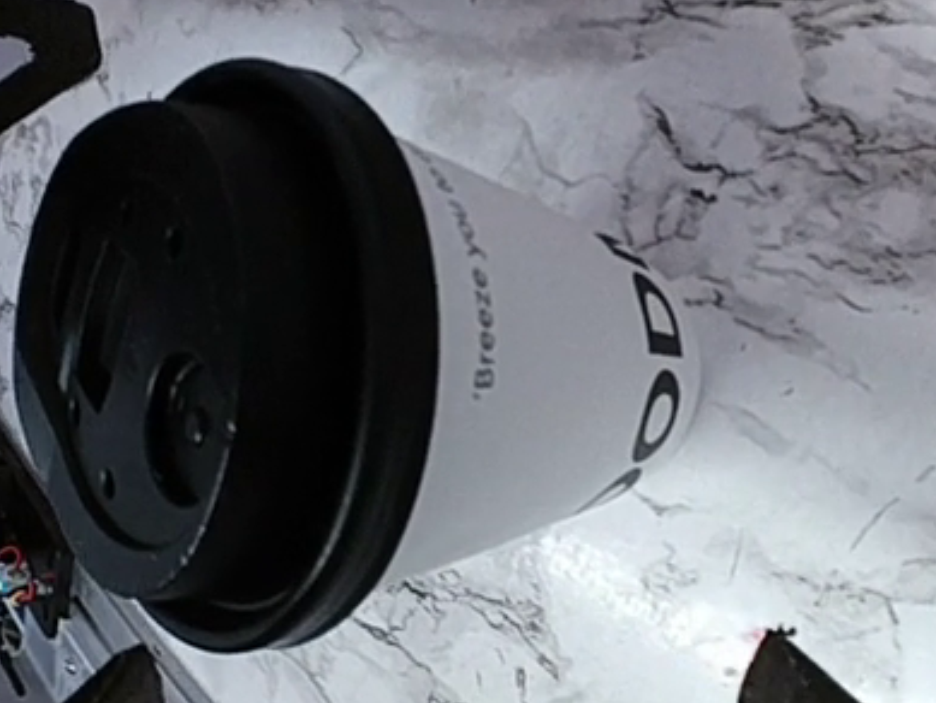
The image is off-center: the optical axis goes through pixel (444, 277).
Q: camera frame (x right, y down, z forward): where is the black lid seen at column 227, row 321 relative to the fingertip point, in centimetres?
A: (-2.5, -4.7, -0.5)
